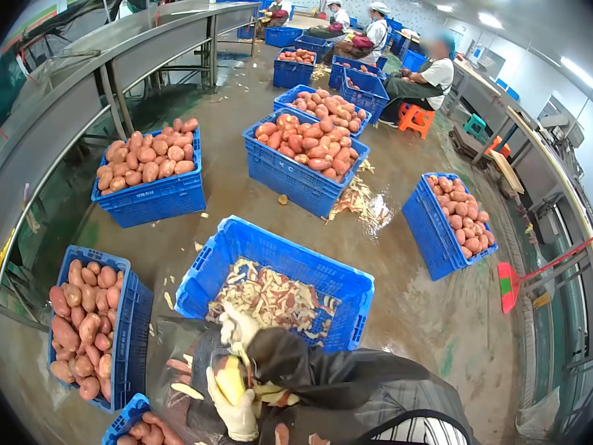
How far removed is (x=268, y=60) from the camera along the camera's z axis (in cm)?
290.0

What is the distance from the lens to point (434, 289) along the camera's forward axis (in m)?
1.075

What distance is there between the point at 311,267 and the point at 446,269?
2.528 ft

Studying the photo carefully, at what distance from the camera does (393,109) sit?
1780 millimetres

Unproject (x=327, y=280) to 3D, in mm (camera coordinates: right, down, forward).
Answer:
(121, 233, 878)

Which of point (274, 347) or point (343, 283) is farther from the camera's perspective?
point (343, 283)

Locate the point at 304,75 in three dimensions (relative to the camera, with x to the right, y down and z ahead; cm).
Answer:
(5.9, -135.6, 179.0)

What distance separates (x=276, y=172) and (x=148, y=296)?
2.789ft

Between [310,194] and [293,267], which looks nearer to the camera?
[293,267]

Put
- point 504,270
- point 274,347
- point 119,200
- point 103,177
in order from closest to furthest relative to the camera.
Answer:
point 274,347 → point 103,177 → point 119,200 → point 504,270

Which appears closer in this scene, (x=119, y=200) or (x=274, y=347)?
(x=274, y=347)

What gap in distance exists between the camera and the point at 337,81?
1995 mm

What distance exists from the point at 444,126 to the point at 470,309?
2.315m

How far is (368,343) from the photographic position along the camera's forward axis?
88.4cm

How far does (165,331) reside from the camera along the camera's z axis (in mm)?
446

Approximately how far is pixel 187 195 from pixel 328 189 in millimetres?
655

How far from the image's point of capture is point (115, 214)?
0.844 metres

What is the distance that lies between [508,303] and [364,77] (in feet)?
7.977

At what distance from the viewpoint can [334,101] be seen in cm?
125.2

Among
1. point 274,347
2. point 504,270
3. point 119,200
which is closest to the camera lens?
point 274,347

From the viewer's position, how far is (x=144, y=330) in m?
0.722

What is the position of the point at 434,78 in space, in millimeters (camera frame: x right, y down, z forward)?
(1170, -1231, 1384)

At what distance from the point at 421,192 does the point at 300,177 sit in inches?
27.16
